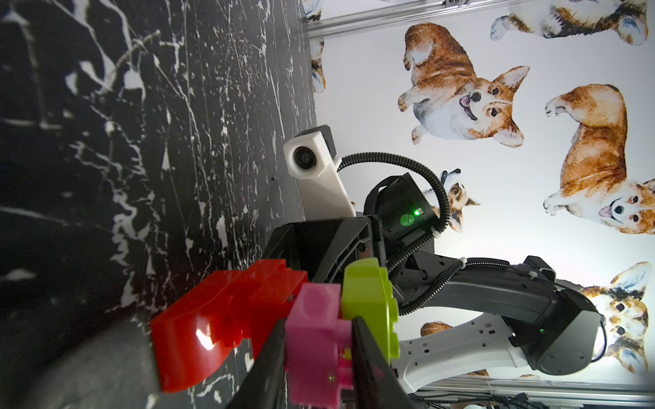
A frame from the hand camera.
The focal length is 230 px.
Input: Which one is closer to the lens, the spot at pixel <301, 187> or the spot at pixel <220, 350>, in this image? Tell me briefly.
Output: The spot at pixel <220, 350> sits closer.
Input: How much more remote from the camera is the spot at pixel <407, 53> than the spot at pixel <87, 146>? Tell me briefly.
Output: Looks like 607 millimetres.
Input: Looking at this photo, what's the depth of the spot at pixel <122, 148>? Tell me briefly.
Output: I'd say 88 millimetres.
